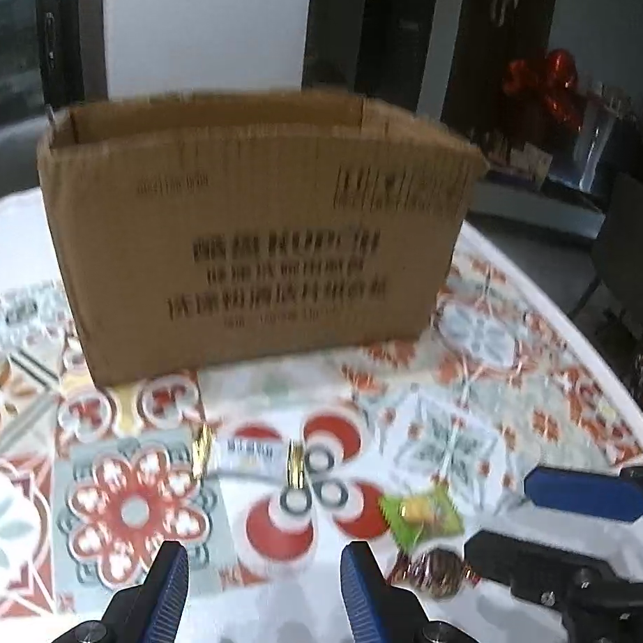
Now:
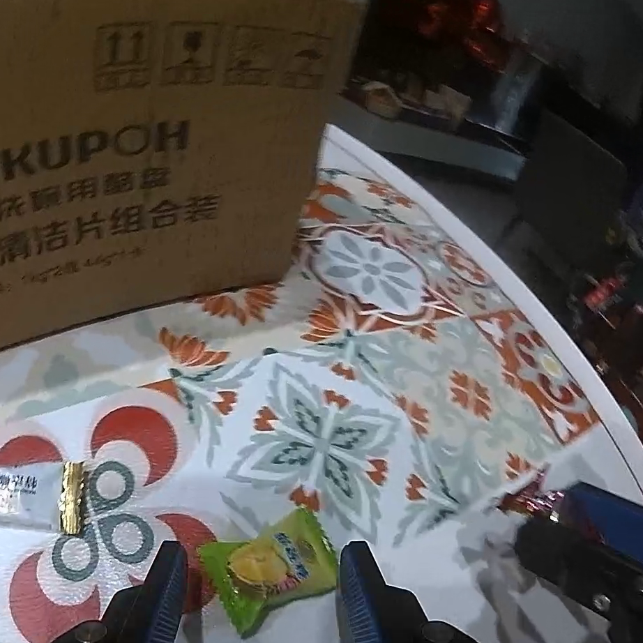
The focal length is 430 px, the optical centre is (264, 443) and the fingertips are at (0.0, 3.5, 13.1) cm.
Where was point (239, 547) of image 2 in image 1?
[406, 500]
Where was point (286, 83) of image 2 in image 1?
[437, 211]
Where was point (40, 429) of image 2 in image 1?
[265, 422]
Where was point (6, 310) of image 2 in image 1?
[240, 337]
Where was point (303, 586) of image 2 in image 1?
[443, 529]
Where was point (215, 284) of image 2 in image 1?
[376, 337]
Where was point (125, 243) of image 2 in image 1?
[329, 305]
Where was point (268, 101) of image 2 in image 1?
[426, 223]
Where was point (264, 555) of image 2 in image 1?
[421, 505]
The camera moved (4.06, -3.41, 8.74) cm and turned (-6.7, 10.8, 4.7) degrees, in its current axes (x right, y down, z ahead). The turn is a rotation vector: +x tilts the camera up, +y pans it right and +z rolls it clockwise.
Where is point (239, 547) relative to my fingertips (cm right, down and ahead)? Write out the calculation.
Same point in image 1: (406, 500)
Lens distortion: small
Without the rotation = (406, 500) rotated by (6.7, -10.8, -4.7) degrees = (322, 440)
Disparity in y = 440 - 547 = -107 px
Pixels from centre = 440 - 443 = -3 px
Depth = (focal length * move down - pixels from centre * move ahead) / disparity = (430 * (-3.41) - (-3) * 8.74) / (-107) = (-1466.3 - (-26.22)) / (-107) = -1440.08 / (-107) = 13.5 cm
Right of the camera = (x - centre x) * depth / focal length = (239 - 264) * 13.5 / 430 = -0.8 cm
Down from the camera = (y - centre y) * depth / focal length = (547 - 443) * 13.5 / 430 = 3.3 cm
From the fingertips = (right, down, depth) - fingertips = (-0.8, 3.3, 13.5) - (0.0, 3.5, 13.1) = (-0.8, -0.2, 0.4) cm
If I closed now, would that point be between the fingertips? yes
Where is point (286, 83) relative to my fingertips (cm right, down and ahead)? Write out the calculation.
Same point in image 1: (437, 211)
Lens distortion: too large to triangulate
Estimated depth: about 11.4 cm
Right of the camera: about 0.8 cm
Down from the camera: about -13.0 cm
From the fingertips = (right, down, depth) - fingertips = (0.8, -13.0, 11.4) - (0.0, 3.5, 13.1) = (0.8, -16.5, -1.7) cm
If I closed now, would that point be between the fingertips? no
